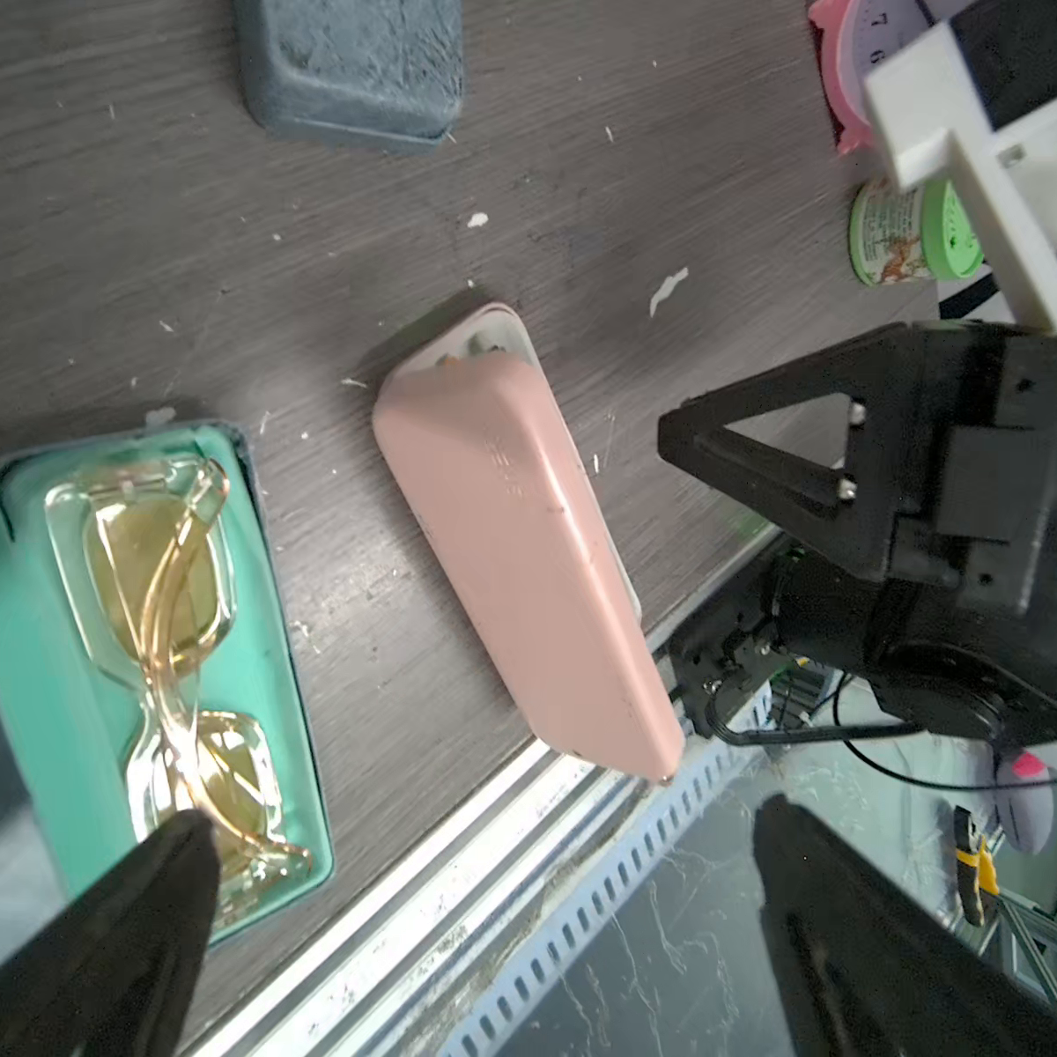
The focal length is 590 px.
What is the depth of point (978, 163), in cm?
14.8
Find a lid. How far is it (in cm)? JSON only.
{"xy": [947, 232], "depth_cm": 33.7}
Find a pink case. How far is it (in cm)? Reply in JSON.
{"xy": [471, 431], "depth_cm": 17.3}
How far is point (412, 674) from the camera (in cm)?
24.6
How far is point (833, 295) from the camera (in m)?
0.371
